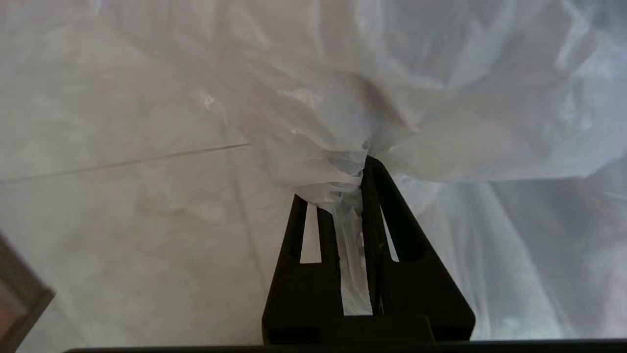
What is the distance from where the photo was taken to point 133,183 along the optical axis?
390 millimetres

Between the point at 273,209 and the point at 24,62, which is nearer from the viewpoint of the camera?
the point at 24,62

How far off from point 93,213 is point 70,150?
0.09m

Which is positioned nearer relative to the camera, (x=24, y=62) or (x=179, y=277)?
(x=24, y=62)

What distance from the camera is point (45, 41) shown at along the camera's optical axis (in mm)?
303

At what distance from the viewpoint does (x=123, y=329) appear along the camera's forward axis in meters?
0.51

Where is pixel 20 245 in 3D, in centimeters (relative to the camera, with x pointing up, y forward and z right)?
(-8.5, 41.4, -38.1)

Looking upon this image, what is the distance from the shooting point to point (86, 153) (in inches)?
14.30

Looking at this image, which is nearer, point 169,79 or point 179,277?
point 169,79

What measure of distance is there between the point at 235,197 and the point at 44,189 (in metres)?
0.22

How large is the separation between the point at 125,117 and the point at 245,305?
338 millimetres

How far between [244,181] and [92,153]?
0.573 feet

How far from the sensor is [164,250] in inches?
17.61

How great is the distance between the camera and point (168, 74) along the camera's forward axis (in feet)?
1.10

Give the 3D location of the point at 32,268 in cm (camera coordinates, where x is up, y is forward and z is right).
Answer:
(-12.0, 43.5, -38.4)

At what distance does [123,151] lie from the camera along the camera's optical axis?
367 mm

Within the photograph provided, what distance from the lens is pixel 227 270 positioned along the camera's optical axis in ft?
1.58
